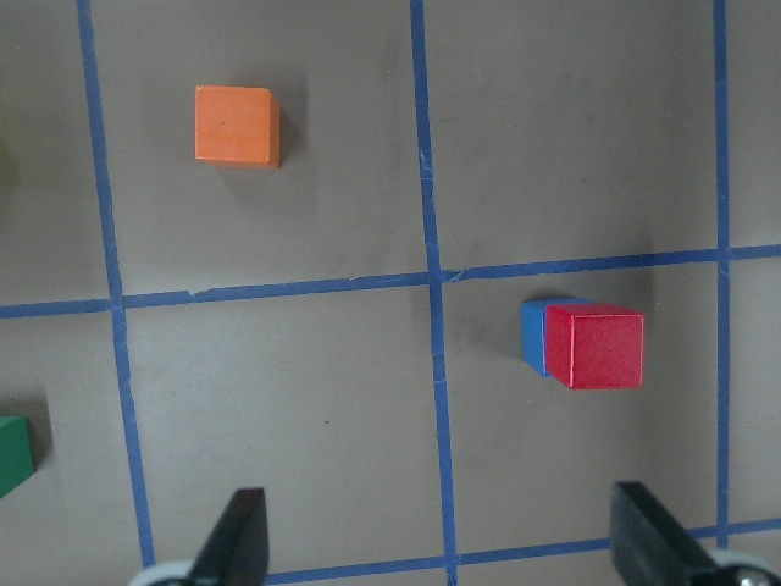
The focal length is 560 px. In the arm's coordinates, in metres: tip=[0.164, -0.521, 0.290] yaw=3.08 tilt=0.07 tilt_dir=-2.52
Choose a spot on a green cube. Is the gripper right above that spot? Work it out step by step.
Green cube: pixel (17, 469)
Going straight down, the gripper lands at: (390, 347)
Gap right in the picture ≈ -0.282 m
Gap up in the picture ≈ -0.081 m
Picture right, in the arm's axes = (cos(yaw), sin(yaw)) = (cos(3.08), sin(3.08)) = (-0.998, 0.062)
Picture up, in the arm's axes = (-sin(yaw), cos(yaw)) = (-0.062, -0.998)
Move = gap right · picture right + gap up · picture up = -0.282 · (-0.998, 0.062) + (-0.081) · (-0.062, -0.998) = (0.286, 0.063) m
New position = tip + move = (0.164, -0.521) + (0.286, 0.063) = (0.450, -0.458) m
Length of the move = √(0.286² + 0.063²) = 0.293 m
Lined up (within 0.02 m)? 0.293 ≥ 0.02, so no
